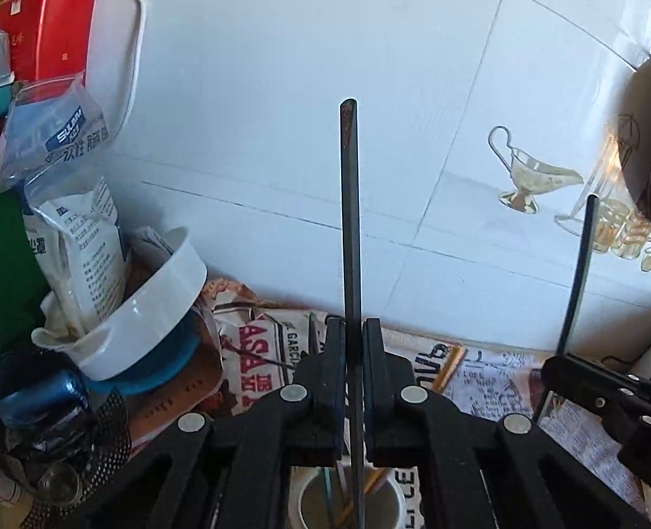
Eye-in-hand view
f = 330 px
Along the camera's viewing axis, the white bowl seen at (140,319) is 23 cm out.
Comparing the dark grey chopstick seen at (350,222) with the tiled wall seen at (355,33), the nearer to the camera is the dark grey chopstick.
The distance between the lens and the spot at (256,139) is 31 cm.
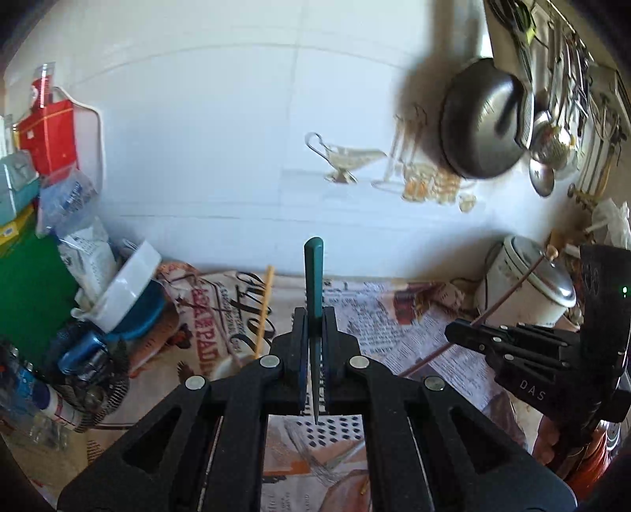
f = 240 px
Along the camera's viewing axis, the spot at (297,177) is 38 cm out.
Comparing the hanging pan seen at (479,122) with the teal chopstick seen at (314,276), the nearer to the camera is the teal chopstick.
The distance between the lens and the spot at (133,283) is 28 cm.
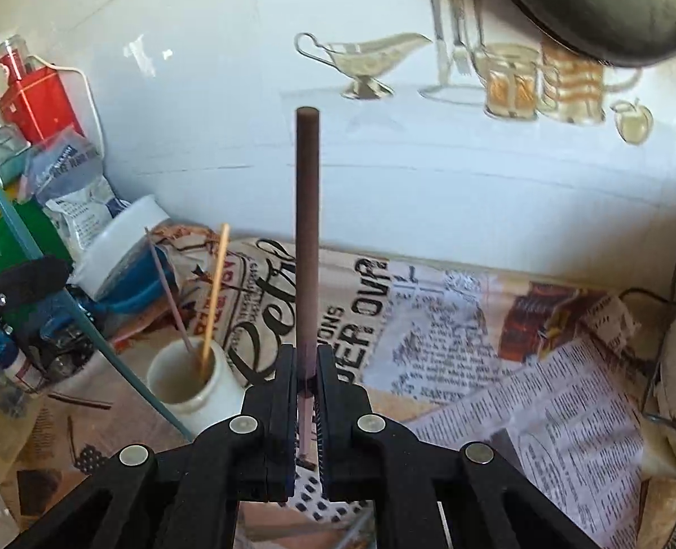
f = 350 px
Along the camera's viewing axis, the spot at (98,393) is 39 cm out.
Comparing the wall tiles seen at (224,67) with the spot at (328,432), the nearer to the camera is the spot at (328,432).
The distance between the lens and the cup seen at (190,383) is 34 cm.
